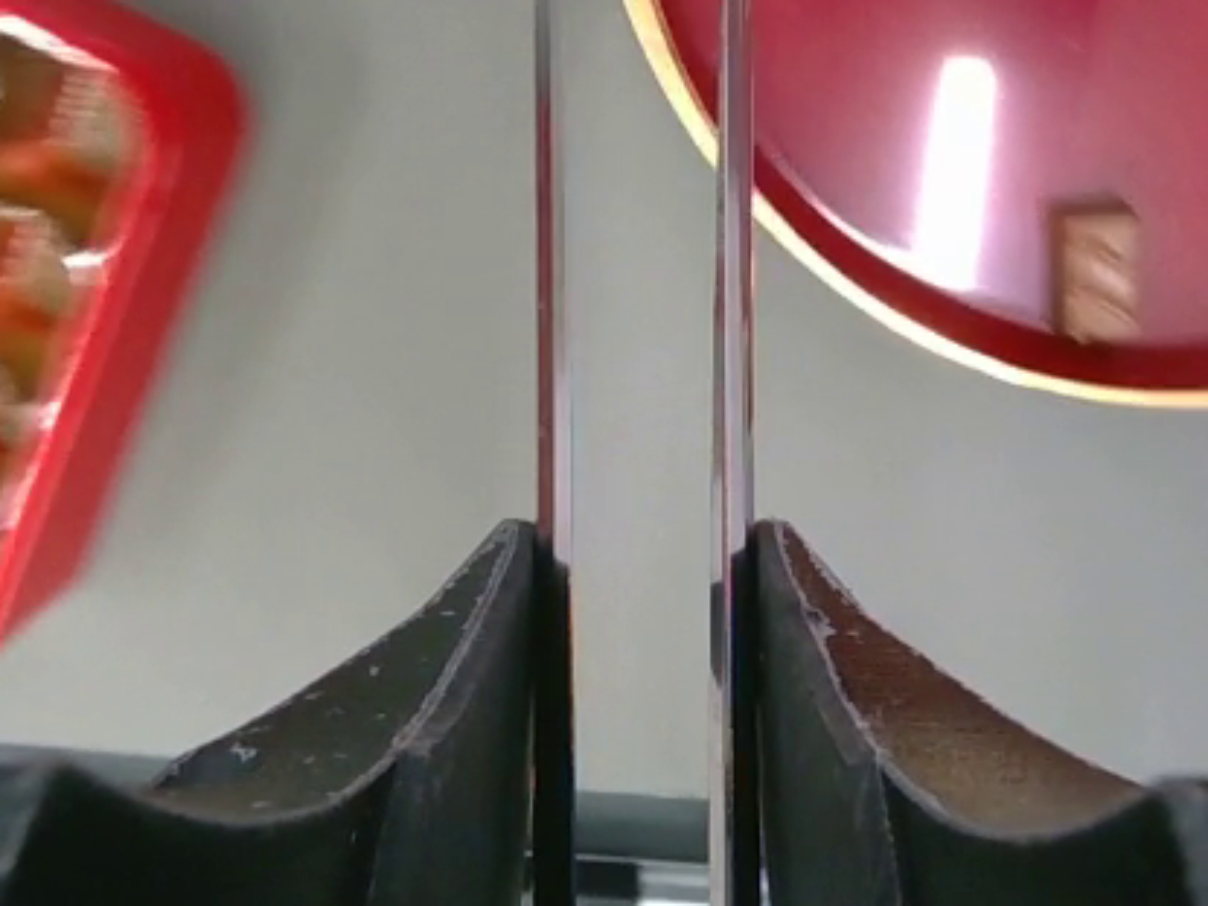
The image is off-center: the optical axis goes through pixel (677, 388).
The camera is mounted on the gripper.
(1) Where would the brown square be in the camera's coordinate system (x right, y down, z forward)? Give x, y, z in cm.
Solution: (11.0, -3.1, 29.8)
